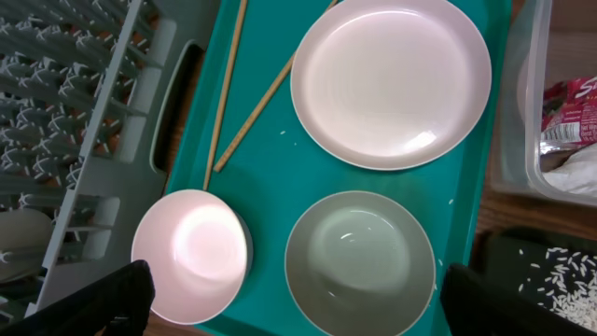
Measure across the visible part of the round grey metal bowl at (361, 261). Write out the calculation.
Actual span ≈ 12.3 cm
Edge pixels: (285, 263), (434, 263)
Apparent span = 434 − 285 = 149 px
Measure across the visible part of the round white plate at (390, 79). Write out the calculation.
Actual span ≈ 18.3 cm
Edge pixels: (291, 84), (490, 84)
Apparent span = 490 − 291 = 199 px
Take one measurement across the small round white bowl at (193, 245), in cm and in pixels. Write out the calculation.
Actual span ≈ 11.7 cm
Edge pixels: (169, 194), (217, 314)
Apparent span = √((217 − 169)² + (314 − 194)²) = 129 px
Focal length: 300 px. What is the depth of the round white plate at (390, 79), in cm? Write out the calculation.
Depth = focal length × actual span / apparent span = 300 × 18.3 / 199 = 27.6 cm
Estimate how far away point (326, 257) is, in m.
0.289
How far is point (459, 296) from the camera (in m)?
0.085
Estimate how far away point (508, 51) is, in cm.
27.5
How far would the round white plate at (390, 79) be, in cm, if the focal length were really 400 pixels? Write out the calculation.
Depth = focal length × actual span / apparent span = 400 × 18.3 / 199 = 36.8 cm
